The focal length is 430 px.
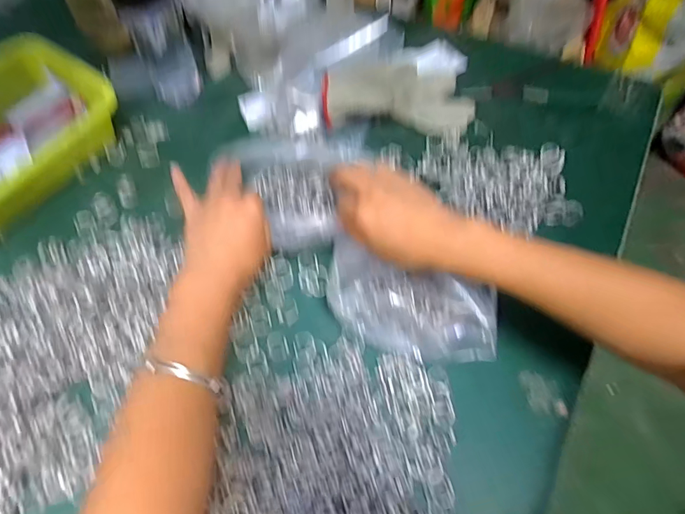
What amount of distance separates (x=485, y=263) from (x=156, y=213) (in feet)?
1.200

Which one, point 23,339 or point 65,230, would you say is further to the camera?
point 65,230

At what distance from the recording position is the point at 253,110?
1.873ft

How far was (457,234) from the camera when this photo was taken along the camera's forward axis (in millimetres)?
343

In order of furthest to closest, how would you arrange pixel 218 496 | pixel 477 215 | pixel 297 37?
pixel 297 37
pixel 477 215
pixel 218 496

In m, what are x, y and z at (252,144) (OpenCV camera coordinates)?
(-0.119, -0.147, 0.553)

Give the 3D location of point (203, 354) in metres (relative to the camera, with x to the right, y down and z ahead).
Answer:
(-0.093, 0.065, 0.278)

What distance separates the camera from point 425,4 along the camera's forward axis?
4.512 ft

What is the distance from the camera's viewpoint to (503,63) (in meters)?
0.596

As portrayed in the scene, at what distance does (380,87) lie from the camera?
1.709ft

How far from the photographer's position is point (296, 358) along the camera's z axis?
1.366ft

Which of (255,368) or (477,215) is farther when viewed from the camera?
(477,215)

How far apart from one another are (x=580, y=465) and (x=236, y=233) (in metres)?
1.082

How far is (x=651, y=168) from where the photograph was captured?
1487 millimetres

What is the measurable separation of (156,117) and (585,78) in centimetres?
58.9

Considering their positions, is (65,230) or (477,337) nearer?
(477,337)

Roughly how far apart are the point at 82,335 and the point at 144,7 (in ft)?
1.177

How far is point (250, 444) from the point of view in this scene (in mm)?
380

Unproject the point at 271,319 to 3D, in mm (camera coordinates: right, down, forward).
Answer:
(-74, 64, 436)

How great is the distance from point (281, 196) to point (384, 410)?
236 mm

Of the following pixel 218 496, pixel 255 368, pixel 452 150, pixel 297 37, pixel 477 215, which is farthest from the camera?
pixel 297 37

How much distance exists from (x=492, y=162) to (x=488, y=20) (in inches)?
40.77

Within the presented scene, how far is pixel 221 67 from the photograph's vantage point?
23.99 inches
